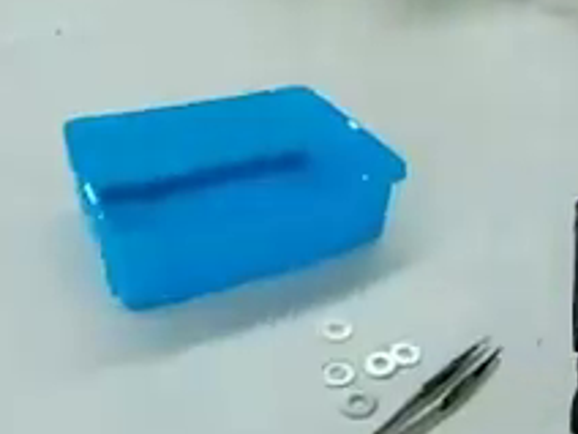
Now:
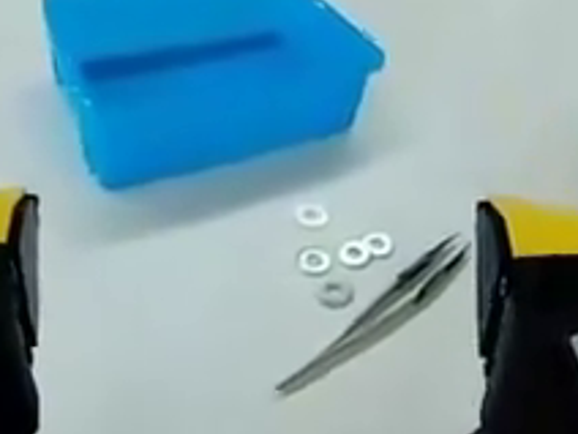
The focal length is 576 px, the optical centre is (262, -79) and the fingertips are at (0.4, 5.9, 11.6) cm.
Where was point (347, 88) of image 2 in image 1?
[372, 200]
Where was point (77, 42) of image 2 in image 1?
[98, 168]
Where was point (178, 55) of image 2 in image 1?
[201, 178]
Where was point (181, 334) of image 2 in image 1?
out of view
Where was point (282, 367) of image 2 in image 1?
out of view
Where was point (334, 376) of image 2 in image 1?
out of view
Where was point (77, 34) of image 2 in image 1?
[98, 160]
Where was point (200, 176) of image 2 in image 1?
[223, 294]
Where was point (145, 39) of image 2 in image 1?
[167, 163]
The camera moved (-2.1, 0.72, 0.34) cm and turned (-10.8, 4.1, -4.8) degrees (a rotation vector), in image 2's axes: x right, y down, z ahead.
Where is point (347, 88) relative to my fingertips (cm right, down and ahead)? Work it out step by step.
Same point in image 1: (372, 200)
Lens distortion: too large to triangulate
Depth by eye: about 30.6 cm
Right of the camera: about 4.7 cm
Down from the camera: about 9.2 cm
From the fingertips = (right, down, depth) - fingertips = (4.7, 9.2, 30.6) - (0.4, 5.9, 11.6) = (4.3, 3.3, 19.0) cm
If I closed now, would that point be between the fingertips? no
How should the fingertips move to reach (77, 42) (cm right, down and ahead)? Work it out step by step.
Same point in image 1: (98, 168)
Lens distortion: too large to triangulate
Depth by eye: about 33.4 cm
Right of the camera: about -11.3 cm
Down from the camera: about 7.4 cm
From the fingertips = (right, down, depth) - fingertips = (-11.3, 7.4, 33.4) - (0.4, 5.9, 11.6) = (-11.7, 1.5, 21.8) cm
If I closed now, would that point be between the fingertips? no
